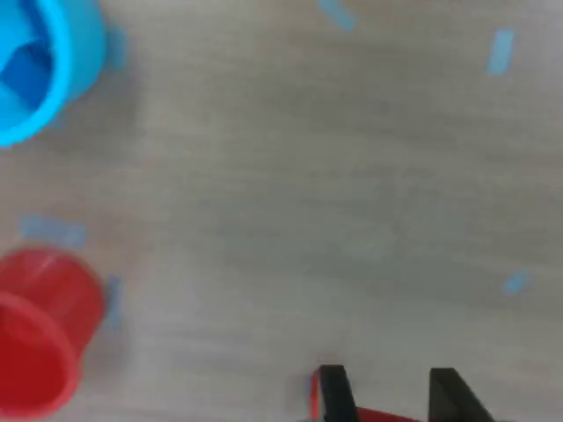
the spot at (118,131) further from lens than the spot at (145,373)
Reply YES or NO.
NO
